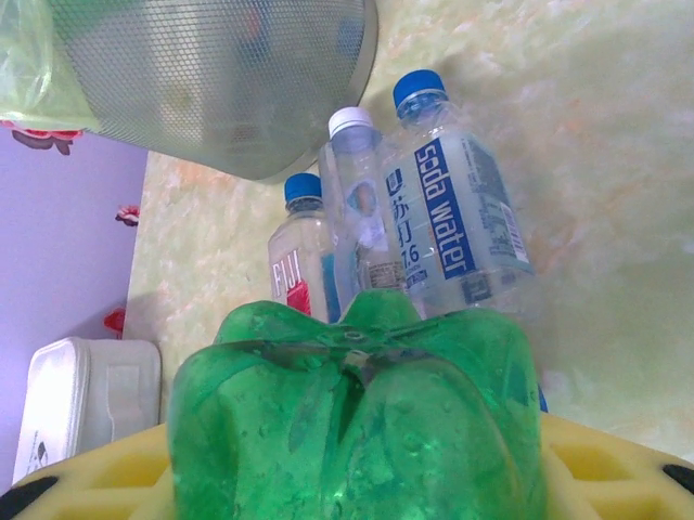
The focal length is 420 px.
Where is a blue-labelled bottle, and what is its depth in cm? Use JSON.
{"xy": [463, 255], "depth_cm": 19.8}
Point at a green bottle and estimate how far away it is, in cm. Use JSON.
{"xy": [384, 414], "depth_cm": 5.8}
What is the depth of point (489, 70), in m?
0.271
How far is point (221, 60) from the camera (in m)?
0.264
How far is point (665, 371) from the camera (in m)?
0.184
